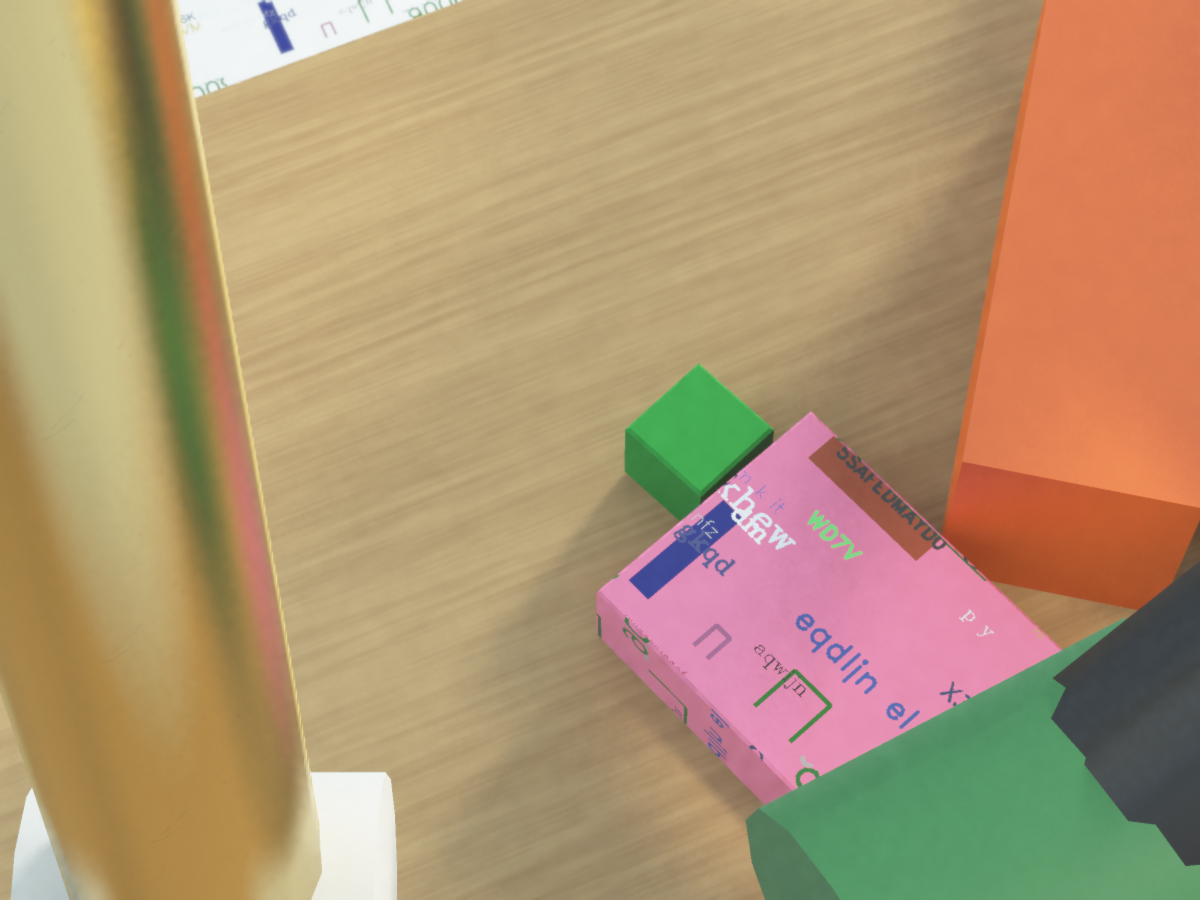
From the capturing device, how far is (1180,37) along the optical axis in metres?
0.720

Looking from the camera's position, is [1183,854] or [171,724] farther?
[1183,854]

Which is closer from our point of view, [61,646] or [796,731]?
[61,646]

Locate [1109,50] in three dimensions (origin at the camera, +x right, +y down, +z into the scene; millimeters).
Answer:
(126, -99, 719)

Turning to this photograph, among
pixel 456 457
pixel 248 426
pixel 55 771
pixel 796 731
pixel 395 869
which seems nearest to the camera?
pixel 248 426

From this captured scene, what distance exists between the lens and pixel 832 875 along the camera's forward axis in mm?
486

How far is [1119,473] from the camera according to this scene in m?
0.668

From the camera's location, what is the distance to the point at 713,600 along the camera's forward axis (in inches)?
27.29

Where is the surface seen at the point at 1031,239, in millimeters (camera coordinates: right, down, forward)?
(104, -51, 695)

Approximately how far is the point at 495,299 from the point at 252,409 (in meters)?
0.070

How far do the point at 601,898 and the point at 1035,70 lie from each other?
0.752ft

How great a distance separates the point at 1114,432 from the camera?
673 mm

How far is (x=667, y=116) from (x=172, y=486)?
0.406m

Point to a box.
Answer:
(810,616)

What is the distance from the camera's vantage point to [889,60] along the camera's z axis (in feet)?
2.601

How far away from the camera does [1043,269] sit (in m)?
0.692

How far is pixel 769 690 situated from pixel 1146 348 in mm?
120

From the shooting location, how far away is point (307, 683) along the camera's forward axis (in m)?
0.714
